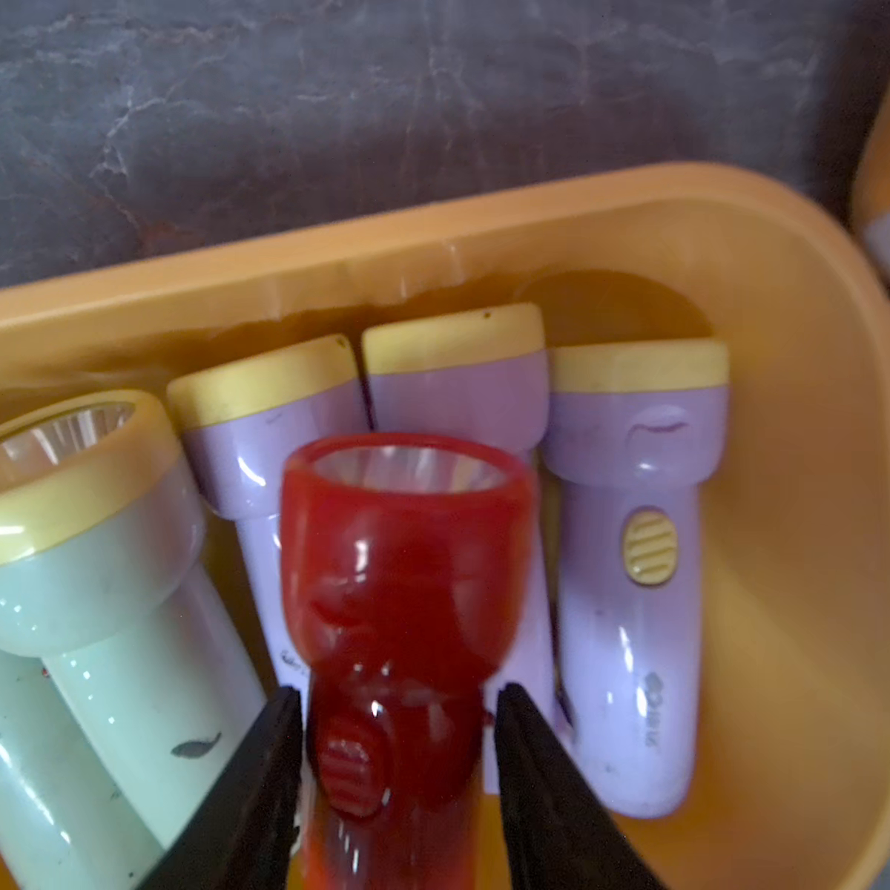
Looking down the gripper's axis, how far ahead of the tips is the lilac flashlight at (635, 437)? Roughly 42 mm ahead of the tips.
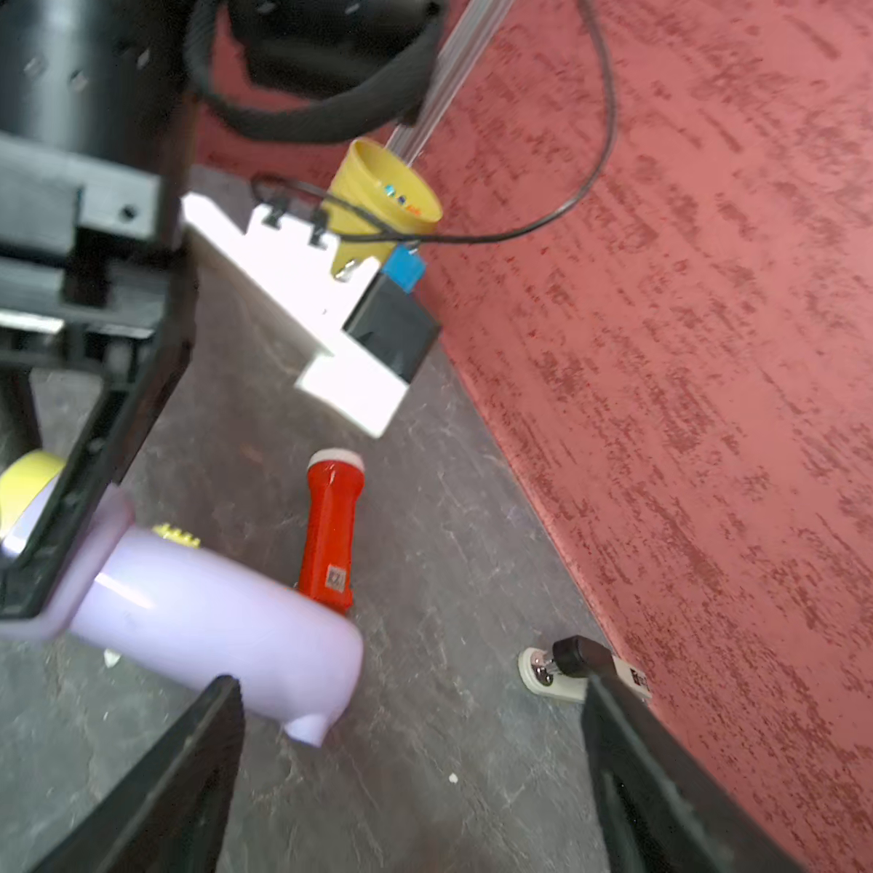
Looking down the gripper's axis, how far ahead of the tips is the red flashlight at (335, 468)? Roughly 273 mm ahead of the tips.
